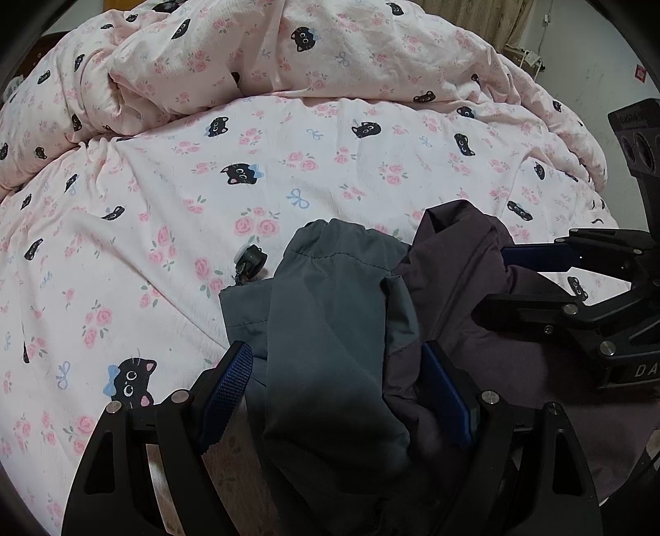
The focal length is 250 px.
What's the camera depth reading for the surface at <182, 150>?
8.0 inches
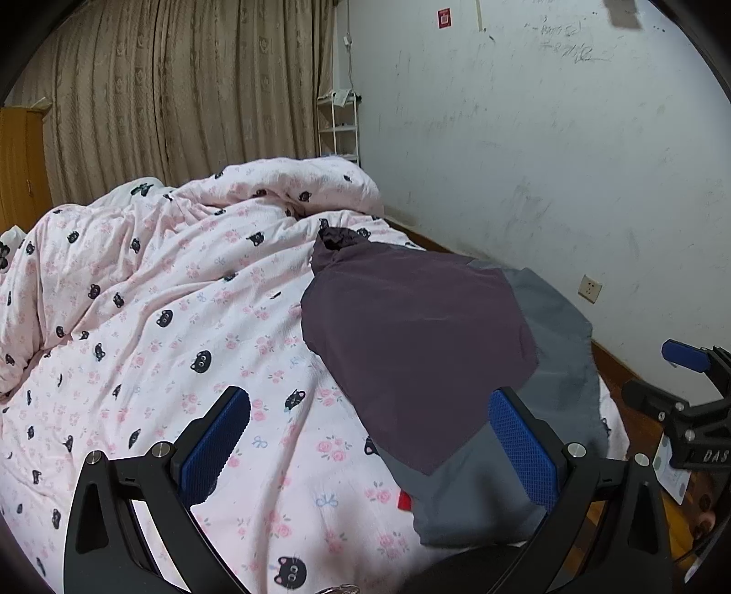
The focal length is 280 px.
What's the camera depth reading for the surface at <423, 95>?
44.1 inches
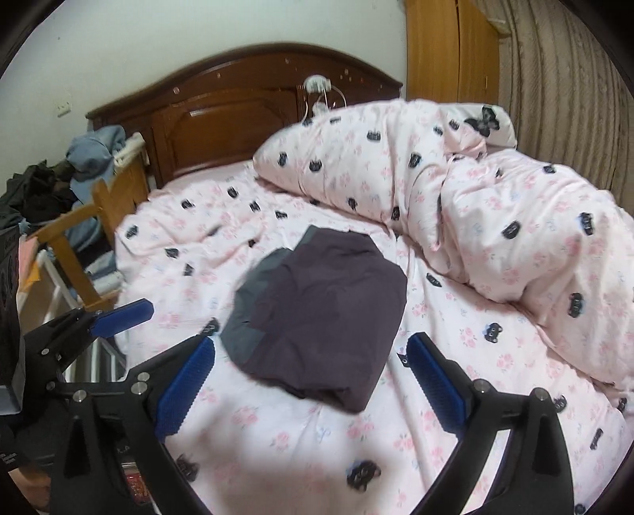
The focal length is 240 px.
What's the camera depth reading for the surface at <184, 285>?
12.5 inches
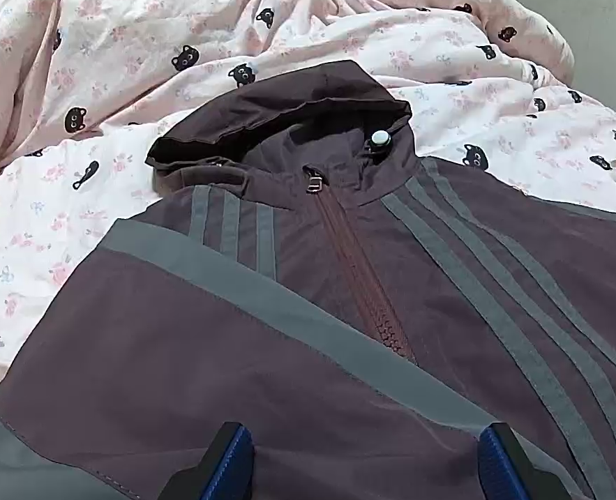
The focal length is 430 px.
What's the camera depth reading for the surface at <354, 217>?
9.1 inches
